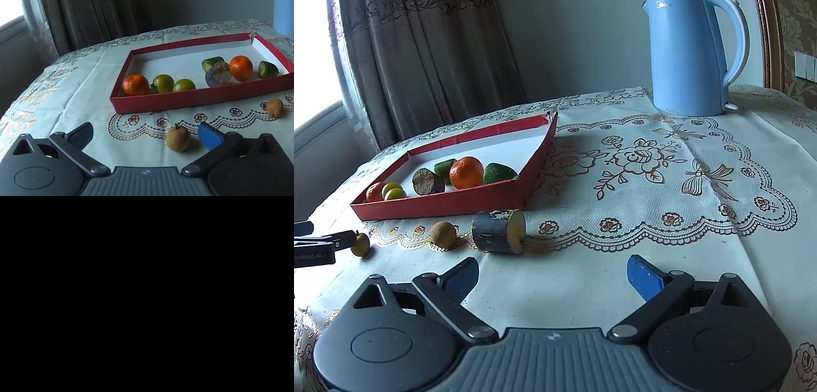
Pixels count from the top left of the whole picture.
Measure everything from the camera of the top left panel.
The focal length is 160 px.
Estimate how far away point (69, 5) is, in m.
0.652
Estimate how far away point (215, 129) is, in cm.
11.3
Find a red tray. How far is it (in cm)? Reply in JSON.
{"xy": [203, 98], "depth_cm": 21.2}
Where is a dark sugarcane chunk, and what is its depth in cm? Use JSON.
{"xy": [218, 77], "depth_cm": 22.2}
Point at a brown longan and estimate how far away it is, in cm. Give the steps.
Pixel: (177, 138)
Edge pixels: (168, 148), (187, 129)
Apparent span = sqrt((187 - 168)^2 + (148 - 129)^2) = 27 px
Physical span ≈ 2.9 cm
Depth = focal length * physical span / apparent span = 160 * 2.9 / 27 = 17.2 cm
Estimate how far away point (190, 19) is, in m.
1.133
